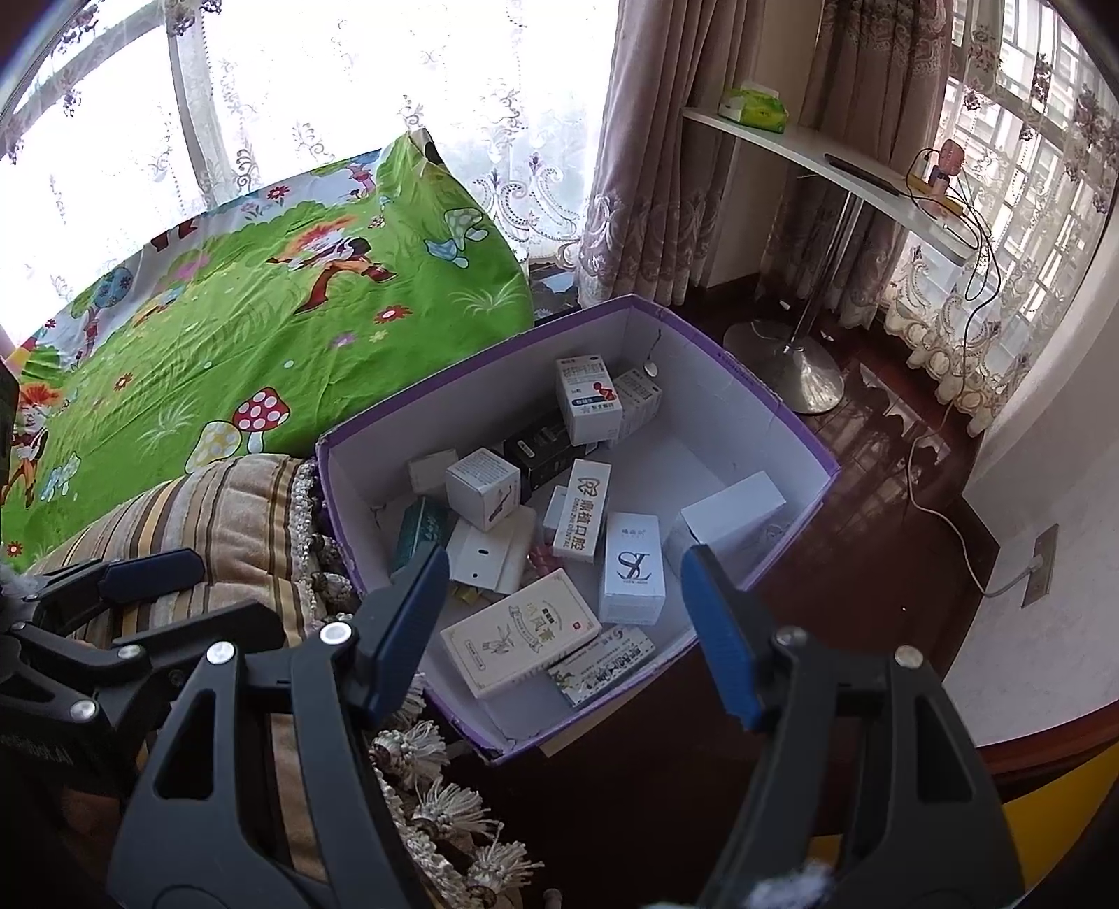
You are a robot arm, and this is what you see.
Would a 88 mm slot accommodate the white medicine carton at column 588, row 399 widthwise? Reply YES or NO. YES.
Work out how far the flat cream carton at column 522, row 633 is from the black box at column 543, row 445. 162 mm.
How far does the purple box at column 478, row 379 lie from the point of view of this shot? 335 mm.
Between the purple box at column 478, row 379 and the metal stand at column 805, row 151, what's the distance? 809 mm.
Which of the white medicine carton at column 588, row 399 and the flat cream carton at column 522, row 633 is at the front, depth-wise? The flat cream carton.
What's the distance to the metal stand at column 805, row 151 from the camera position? 623 mm.
